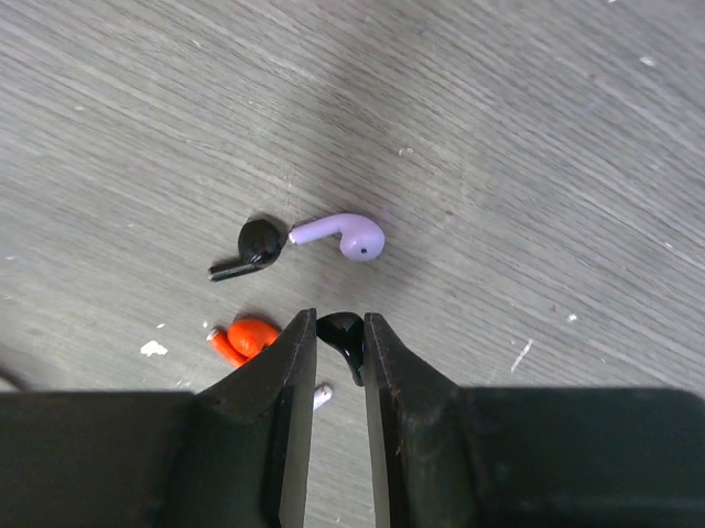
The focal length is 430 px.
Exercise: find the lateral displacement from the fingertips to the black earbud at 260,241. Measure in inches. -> Probably 1.1 in to the left.
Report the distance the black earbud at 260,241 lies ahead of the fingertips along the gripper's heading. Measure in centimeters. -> 2.2 cm ahead.
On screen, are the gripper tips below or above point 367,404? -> The gripper tips appear above point 367,404 in the picture.
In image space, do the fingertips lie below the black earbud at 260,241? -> Yes.
